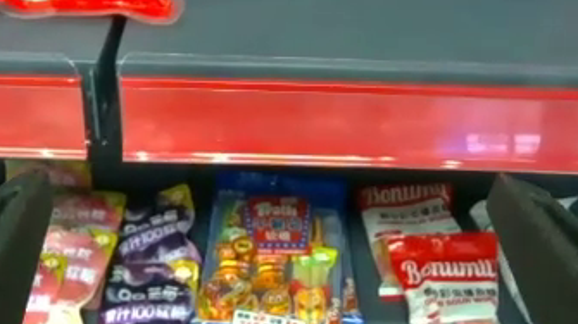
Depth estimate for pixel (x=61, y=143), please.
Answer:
About 10.3 inches
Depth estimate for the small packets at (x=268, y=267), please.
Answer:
About 22.2 inches
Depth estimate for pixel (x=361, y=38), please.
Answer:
About 11.0 inches
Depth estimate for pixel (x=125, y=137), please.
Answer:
About 10.3 inches
